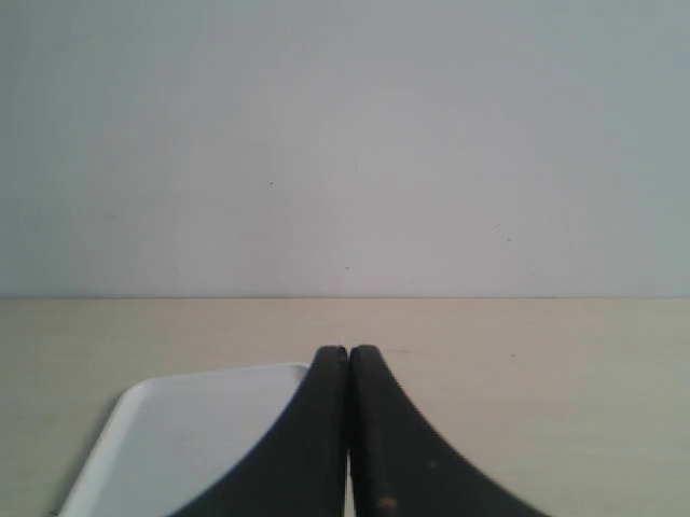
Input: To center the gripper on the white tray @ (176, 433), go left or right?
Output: left
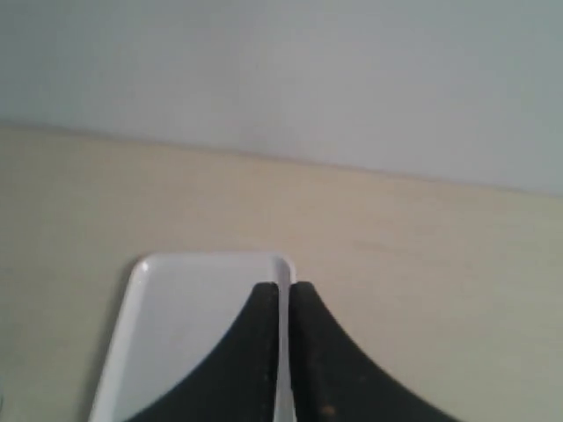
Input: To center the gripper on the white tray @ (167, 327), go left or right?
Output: left
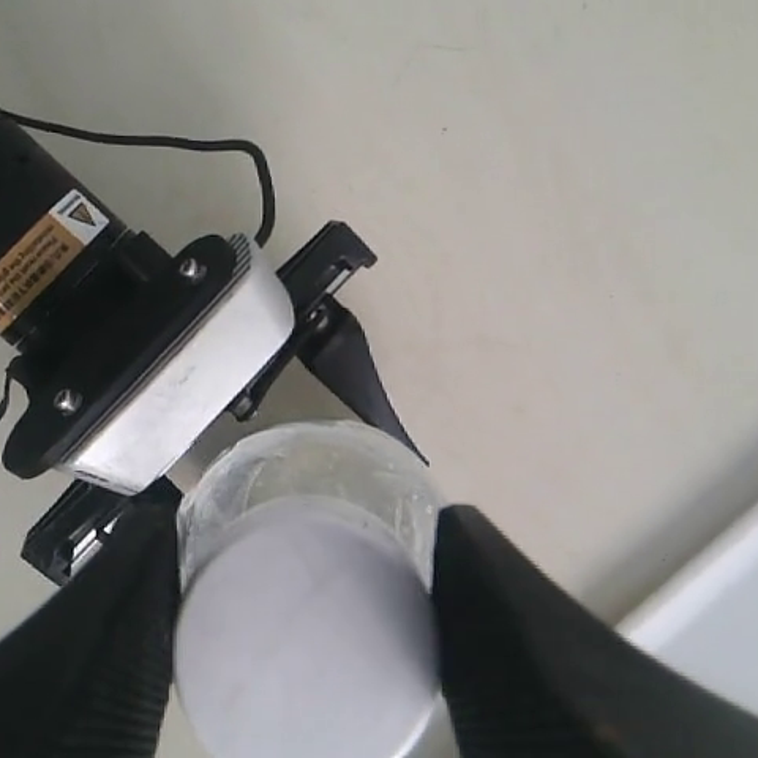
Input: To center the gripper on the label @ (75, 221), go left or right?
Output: left
